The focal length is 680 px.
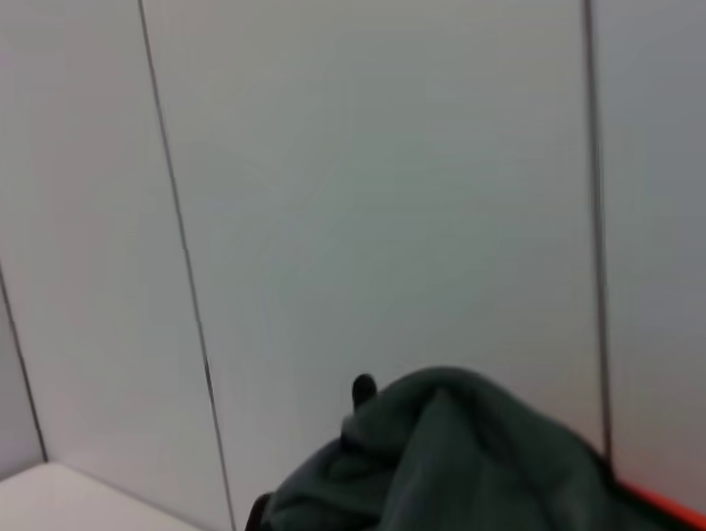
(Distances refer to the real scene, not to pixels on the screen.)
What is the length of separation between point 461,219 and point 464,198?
1.4cm

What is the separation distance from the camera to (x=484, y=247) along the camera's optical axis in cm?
43.6

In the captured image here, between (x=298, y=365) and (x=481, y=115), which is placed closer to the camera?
(x=481, y=115)

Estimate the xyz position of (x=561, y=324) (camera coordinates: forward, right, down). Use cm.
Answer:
(41.5, 12.7, 3.6)

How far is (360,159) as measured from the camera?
486mm

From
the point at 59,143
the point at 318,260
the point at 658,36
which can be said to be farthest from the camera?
the point at 59,143

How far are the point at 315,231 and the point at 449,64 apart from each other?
171mm

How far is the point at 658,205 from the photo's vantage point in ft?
1.187

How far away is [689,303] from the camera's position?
0.363 metres

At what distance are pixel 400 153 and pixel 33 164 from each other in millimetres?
495

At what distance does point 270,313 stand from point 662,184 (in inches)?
13.31

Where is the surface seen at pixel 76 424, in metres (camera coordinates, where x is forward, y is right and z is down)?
(0.867, -0.347, 0.199)

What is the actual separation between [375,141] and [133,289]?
355mm

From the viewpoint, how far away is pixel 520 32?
15.29 inches

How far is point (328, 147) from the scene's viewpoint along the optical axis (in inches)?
19.78

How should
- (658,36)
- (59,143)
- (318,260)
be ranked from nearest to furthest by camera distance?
1. (658,36)
2. (318,260)
3. (59,143)

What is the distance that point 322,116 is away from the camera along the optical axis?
0.499 metres

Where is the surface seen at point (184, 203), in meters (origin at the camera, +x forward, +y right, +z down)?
(0.623, -0.153, -0.056)

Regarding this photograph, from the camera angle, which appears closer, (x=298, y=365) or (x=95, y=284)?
(x=298, y=365)

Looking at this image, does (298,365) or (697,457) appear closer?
(697,457)

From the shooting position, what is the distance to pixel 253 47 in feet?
1.726

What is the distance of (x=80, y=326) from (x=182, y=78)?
355 mm

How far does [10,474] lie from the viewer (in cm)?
93.2
